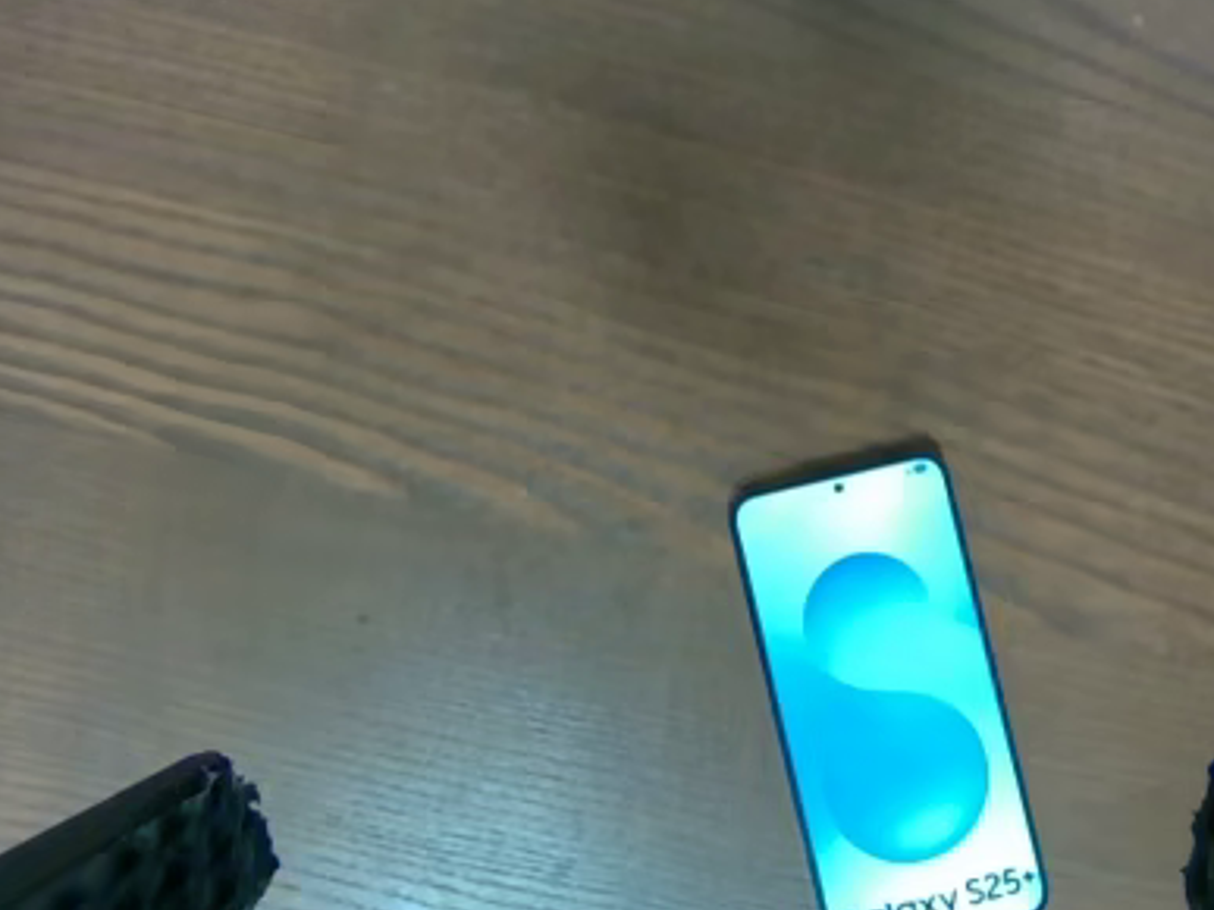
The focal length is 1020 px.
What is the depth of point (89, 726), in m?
0.315
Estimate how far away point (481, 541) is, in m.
0.332
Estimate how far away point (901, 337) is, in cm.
35.2
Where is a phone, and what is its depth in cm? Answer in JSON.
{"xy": [848, 541], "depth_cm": 33.6}
